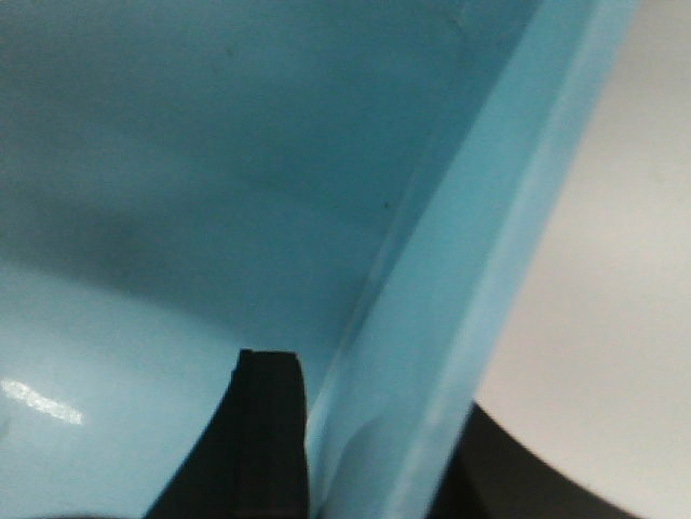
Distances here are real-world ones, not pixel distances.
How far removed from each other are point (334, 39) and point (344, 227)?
56mm

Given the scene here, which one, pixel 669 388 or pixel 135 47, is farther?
pixel 135 47

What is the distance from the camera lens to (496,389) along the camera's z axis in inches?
6.15

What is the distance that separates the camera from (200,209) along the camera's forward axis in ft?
0.673

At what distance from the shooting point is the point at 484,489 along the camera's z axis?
0.064m

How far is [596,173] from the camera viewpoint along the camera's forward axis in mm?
145

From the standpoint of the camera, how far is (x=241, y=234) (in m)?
0.201

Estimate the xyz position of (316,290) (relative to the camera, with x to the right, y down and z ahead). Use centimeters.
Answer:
(-0.9, 1.6, 17.1)

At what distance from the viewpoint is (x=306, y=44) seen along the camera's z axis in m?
0.155

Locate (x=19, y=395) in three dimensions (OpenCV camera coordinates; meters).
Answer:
(-0.098, 0.047, 0.162)

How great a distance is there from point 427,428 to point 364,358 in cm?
5.9

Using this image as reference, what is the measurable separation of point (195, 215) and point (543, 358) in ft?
0.436

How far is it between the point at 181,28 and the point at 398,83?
0.219 feet

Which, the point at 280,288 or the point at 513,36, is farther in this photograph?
the point at 280,288

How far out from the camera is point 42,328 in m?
0.187

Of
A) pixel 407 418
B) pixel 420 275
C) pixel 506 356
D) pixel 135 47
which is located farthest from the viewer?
pixel 135 47

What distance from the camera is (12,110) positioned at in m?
0.161

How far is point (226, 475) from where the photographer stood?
0.071 metres

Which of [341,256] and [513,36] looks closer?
[513,36]

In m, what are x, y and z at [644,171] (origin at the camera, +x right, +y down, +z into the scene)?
(0.081, -0.019, 0.146)

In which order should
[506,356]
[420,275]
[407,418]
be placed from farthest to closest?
[506,356] > [420,275] > [407,418]

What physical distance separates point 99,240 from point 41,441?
0.075 metres
